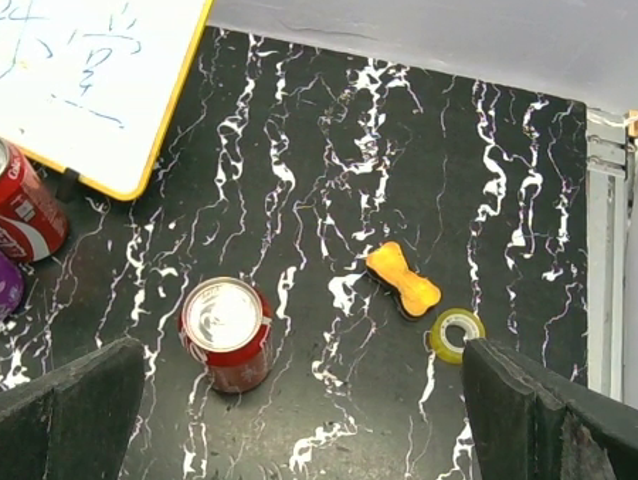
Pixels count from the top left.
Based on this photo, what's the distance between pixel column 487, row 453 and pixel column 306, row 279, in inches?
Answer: 15.7 inches
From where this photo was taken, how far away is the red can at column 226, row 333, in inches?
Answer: 14.6 inches
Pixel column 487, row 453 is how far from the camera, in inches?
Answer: 4.9 inches
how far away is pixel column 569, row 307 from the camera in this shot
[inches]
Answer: 20.7 inches
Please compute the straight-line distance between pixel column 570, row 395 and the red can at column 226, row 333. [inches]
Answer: 11.7 inches
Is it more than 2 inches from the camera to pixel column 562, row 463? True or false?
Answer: True
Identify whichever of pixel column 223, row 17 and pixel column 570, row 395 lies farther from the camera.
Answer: Pixel column 223, row 17
